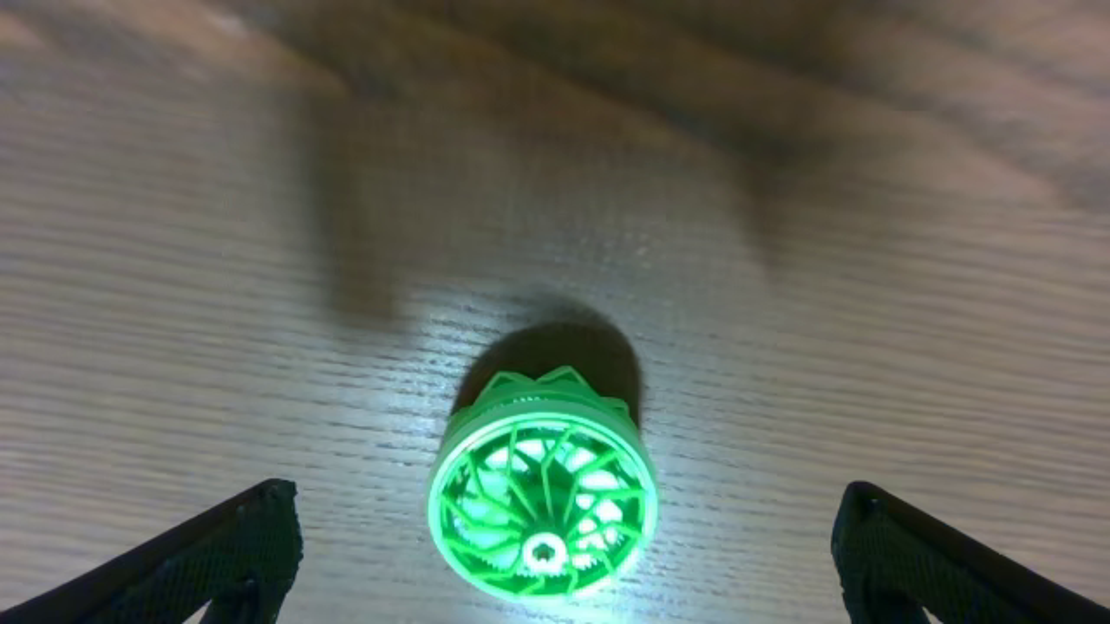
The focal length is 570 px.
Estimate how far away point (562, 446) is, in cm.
11.7
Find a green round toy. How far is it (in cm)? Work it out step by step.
Position in the image: (541, 491)
Edges: (428, 494), (653, 475)
Span in the image = sqrt((653 - 428)^2 + (494 - 475)^2) = 226 px
True span: about 4.8 cm
Depth = focal length * true span / span in the image = 570 * 4.8 / 226 = 12.1 cm
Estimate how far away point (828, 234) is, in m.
0.130
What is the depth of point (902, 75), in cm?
12.0
